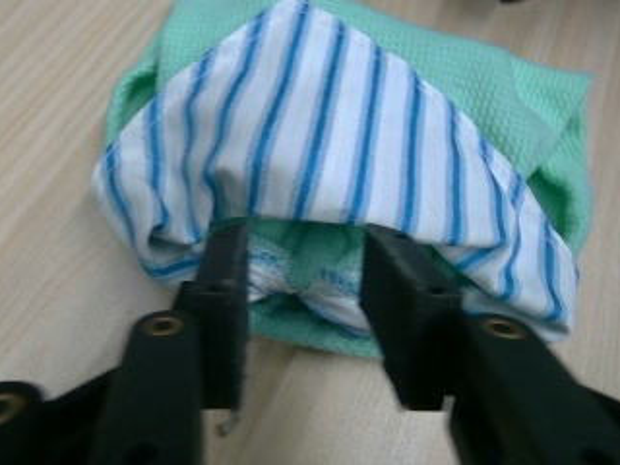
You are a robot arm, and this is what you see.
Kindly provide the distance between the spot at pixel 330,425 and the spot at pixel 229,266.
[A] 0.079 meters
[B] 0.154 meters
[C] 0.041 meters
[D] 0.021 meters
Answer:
[A]
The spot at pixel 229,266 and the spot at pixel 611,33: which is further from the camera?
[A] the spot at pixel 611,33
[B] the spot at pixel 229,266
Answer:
[A]
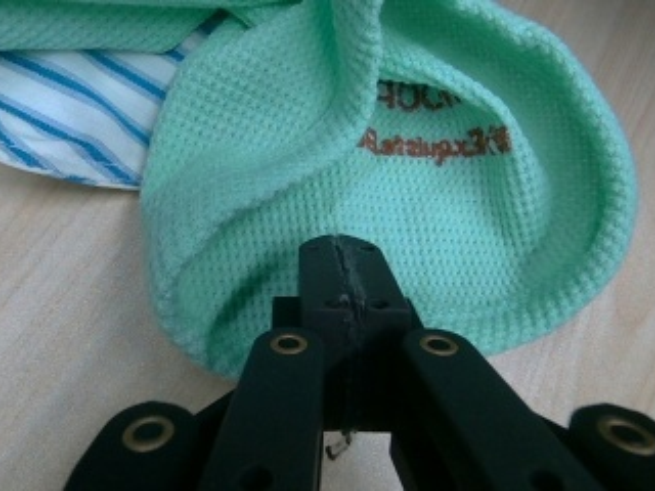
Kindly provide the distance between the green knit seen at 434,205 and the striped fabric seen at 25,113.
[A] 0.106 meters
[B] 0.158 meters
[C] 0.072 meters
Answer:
[A]
